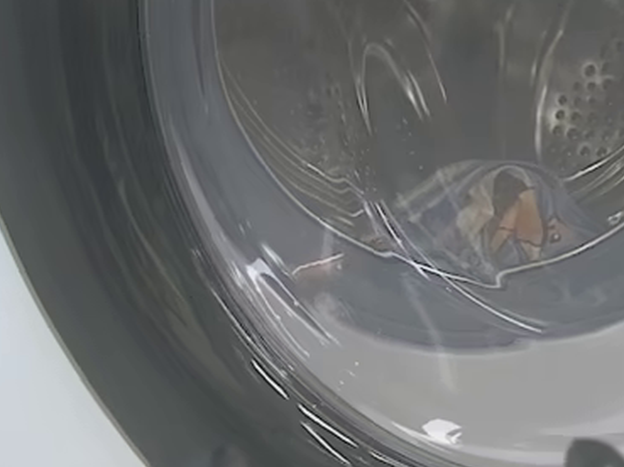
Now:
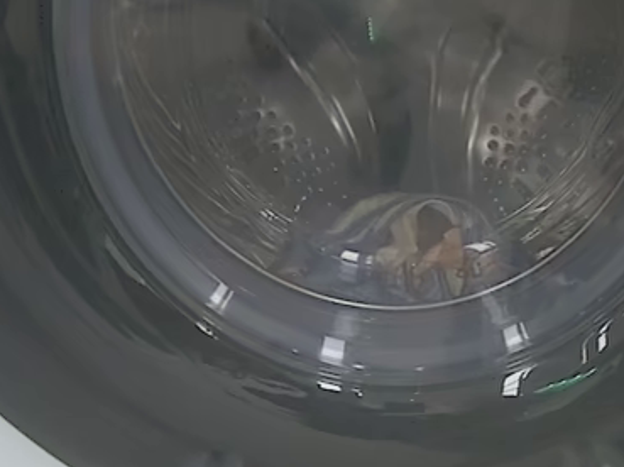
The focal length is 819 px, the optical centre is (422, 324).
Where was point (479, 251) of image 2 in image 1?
[554, 217]
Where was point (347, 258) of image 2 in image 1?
[427, 225]
